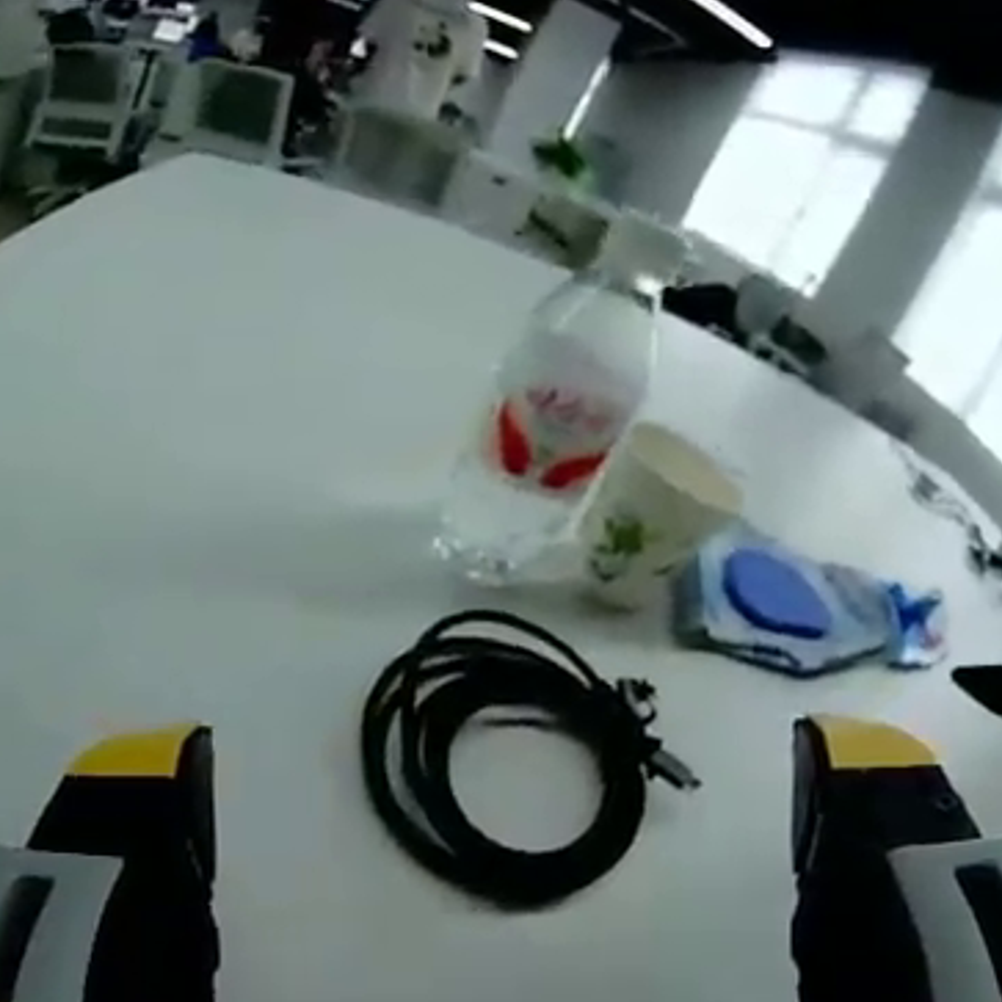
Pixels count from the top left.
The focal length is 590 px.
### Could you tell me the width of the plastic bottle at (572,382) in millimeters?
56mm

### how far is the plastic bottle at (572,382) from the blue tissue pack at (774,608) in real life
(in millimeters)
232mm

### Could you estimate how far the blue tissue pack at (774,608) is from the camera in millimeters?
341mm

